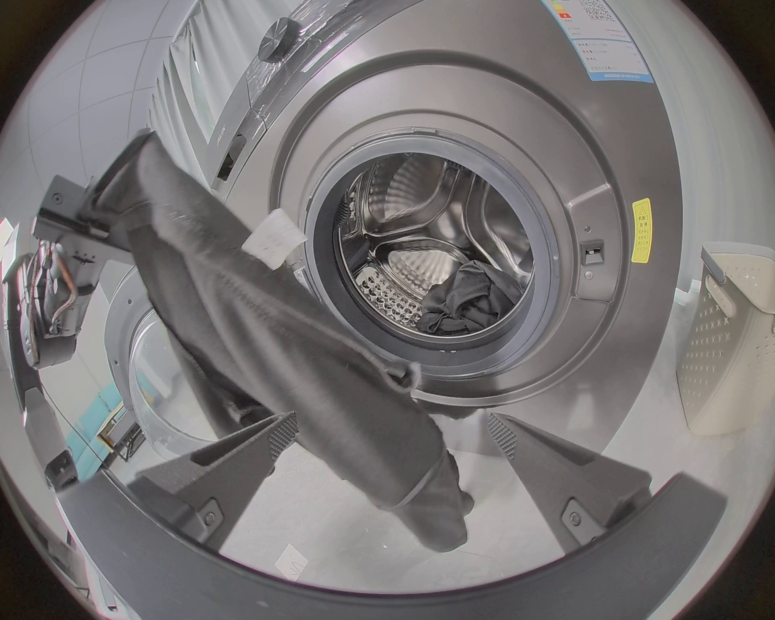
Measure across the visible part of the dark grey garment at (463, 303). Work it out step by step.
True size ~ 18.8 cm
Edge pixels: (425, 332), (506, 273)
Size in pixels = sqrt((506 - 425)**2 + (332 - 273)**2) = 100 px
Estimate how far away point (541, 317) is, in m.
0.191
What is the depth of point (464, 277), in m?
0.379
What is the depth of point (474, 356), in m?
0.289
